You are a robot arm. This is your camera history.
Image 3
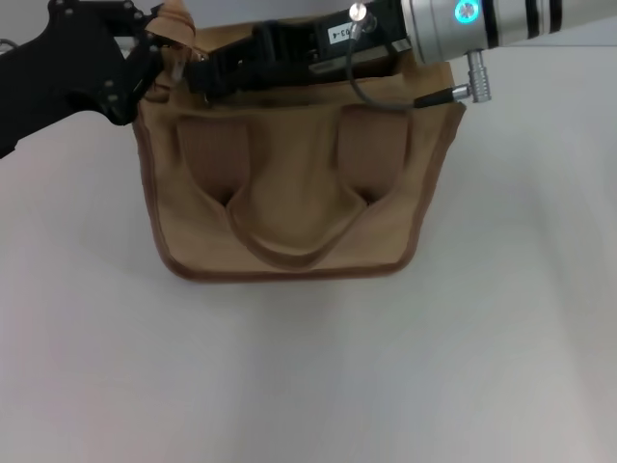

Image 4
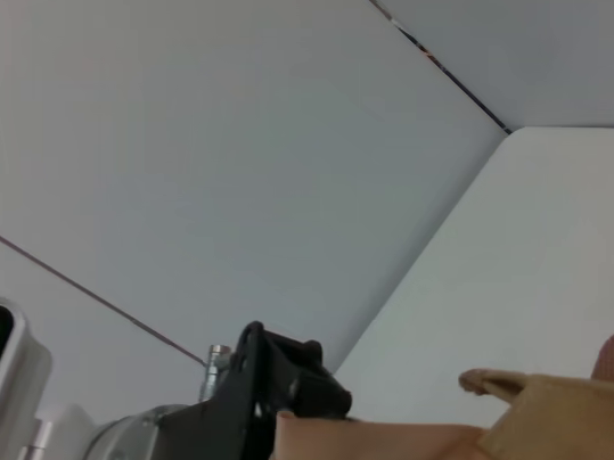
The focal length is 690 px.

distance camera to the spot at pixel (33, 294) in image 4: 64.9 cm
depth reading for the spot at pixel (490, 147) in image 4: 78.5 cm
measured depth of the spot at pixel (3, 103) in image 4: 61.8 cm
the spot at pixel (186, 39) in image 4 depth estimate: 66.4 cm
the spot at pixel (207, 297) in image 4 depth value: 70.7 cm
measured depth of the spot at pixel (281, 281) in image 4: 73.3 cm
